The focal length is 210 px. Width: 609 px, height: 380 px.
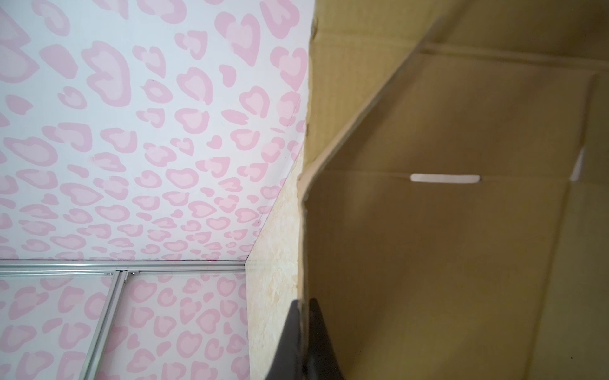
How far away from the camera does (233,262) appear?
856 millimetres

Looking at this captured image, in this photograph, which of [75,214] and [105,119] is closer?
[105,119]

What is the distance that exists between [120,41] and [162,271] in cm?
66.6

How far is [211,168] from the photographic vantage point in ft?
1.742

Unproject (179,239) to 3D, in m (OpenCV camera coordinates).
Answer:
(-0.403, 0.150, 0.697)

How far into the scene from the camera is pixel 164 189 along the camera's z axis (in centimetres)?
54.7

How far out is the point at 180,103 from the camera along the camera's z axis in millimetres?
414

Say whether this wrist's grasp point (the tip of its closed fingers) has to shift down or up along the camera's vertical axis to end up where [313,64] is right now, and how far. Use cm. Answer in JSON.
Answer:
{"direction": "up", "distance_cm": 10.6}

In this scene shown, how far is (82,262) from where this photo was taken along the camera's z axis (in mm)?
658

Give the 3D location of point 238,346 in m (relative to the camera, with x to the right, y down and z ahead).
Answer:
(-0.217, 0.491, 0.715)

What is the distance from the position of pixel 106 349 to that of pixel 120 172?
47.4cm

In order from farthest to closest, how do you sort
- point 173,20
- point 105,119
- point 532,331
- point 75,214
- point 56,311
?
1. point 56,311
2. point 75,214
3. point 105,119
4. point 173,20
5. point 532,331

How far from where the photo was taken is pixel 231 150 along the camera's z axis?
508 millimetres

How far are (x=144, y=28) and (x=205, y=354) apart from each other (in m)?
0.797

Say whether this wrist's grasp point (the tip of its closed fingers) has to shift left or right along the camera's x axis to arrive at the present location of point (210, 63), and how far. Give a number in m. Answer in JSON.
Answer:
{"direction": "left", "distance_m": 0.163}

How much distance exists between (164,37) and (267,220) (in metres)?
0.452

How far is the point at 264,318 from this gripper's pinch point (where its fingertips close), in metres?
0.557

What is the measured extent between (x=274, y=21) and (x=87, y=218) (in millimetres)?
651

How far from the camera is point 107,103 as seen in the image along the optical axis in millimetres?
390

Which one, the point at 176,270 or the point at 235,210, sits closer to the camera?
the point at 235,210

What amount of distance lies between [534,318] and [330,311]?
0.492ft

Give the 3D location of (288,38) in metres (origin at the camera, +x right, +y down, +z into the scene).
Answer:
(-0.026, -0.251, 0.374)

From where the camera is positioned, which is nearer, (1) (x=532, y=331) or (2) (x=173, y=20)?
(1) (x=532, y=331)

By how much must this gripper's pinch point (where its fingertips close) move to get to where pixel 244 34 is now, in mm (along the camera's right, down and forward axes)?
(-97, -297, 263)

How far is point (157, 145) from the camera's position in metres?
0.464

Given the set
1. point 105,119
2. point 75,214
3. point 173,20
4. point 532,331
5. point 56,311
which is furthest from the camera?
point 56,311

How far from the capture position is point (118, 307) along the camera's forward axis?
0.648 m
